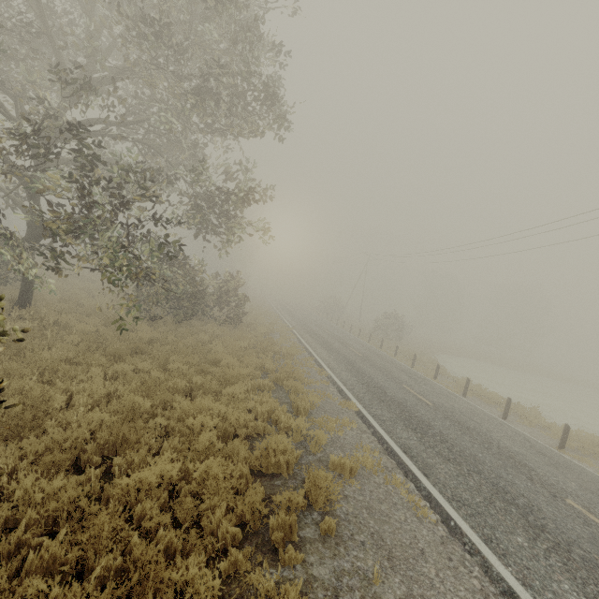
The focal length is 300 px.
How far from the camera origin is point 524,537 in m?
5.37

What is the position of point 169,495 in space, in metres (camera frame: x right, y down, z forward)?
(-2.11, 3.19, 4.88)

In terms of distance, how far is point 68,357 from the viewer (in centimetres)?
842

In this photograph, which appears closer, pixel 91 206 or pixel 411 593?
pixel 411 593

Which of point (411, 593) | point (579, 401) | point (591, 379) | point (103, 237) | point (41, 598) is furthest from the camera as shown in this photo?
point (591, 379)

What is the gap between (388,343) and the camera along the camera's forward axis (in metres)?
29.1

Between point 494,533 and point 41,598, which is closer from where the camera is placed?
point 41,598

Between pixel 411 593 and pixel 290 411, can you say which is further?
pixel 290 411

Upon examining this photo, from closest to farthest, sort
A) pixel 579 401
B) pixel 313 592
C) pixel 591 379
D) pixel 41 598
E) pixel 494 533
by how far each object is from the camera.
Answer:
1. pixel 41 598
2. pixel 313 592
3. pixel 494 533
4. pixel 579 401
5. pixel 591 379

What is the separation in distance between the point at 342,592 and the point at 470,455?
6082mm

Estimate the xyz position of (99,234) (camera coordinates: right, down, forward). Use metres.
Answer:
(-4.98, -1.62, 7.46)

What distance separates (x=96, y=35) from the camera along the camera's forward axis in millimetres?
9375

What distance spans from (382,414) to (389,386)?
3.82 m

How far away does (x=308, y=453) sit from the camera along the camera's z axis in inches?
267

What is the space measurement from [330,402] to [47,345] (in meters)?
9.10

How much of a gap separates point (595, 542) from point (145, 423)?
923 cm

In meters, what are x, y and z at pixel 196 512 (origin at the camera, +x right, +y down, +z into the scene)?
(-1.59, 3.28, 4.62)

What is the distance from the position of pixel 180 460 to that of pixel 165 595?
2502mm

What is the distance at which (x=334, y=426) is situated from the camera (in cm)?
817

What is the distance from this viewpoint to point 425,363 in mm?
24125

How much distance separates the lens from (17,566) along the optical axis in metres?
3.14

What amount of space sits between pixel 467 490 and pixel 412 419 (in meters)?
3.47

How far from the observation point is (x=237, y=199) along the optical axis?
1112cm
